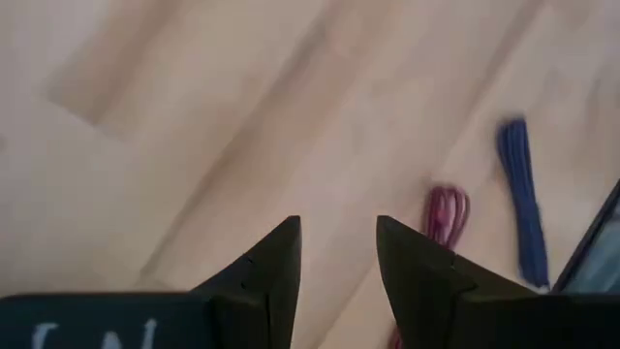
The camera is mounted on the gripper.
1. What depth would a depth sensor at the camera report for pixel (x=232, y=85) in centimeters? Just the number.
19.3
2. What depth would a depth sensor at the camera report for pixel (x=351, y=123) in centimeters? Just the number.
22.5
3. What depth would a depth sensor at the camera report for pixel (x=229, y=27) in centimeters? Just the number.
18.7
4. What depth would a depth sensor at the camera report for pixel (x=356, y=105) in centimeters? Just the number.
22.4
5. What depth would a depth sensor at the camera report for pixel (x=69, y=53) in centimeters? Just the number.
16.2
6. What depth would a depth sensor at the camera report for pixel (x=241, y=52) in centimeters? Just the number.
19.2
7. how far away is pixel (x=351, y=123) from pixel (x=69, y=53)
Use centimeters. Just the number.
16.9
